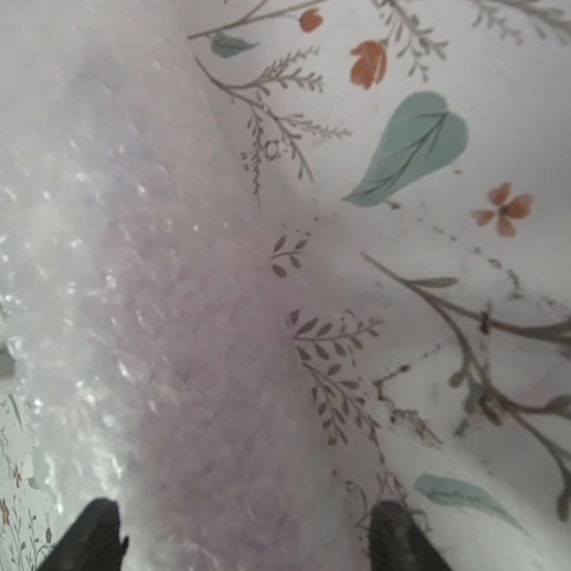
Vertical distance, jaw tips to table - 48 millimeters
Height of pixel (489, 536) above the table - 0 millimeters
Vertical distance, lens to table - 113 millimeters
